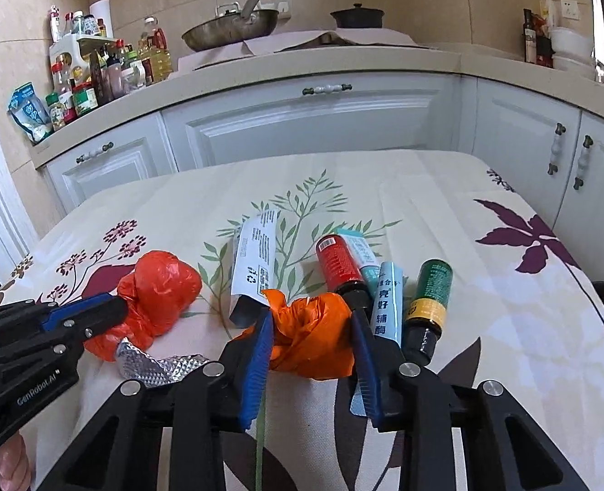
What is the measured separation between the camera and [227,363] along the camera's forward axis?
84mm

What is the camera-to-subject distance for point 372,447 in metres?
0.10

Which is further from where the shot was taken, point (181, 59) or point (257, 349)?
point (181, 59)

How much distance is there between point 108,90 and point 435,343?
0.86m

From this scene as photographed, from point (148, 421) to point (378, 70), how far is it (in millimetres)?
739

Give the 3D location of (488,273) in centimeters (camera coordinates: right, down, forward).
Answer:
(14.0, 2.1, 17.8)

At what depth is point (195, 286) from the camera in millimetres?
177

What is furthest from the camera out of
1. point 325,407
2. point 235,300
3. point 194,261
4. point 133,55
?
point 133,55

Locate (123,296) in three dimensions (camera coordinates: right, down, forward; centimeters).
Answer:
(-11.8, 3.3, 15.7)

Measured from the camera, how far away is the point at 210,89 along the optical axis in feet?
1.73

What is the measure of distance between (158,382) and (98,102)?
76.4 cm

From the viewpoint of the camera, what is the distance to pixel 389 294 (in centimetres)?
14.7

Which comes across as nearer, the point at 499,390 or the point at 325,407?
the point at 499,390

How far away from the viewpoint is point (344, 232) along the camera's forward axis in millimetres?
237

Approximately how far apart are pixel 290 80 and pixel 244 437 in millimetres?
649

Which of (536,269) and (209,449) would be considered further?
(536,269)

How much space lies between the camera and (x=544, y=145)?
16.38 inches

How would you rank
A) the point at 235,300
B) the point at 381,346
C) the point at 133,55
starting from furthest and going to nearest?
the point at 133,55
the point at 235,300
the point at 381,346

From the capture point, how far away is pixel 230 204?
32.0cm

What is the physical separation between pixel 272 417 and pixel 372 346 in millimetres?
76

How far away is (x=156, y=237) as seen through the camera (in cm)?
28.9

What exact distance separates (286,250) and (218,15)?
873 millimetres

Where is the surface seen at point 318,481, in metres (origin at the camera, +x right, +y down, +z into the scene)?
(0.006, 0.108, 0.095)
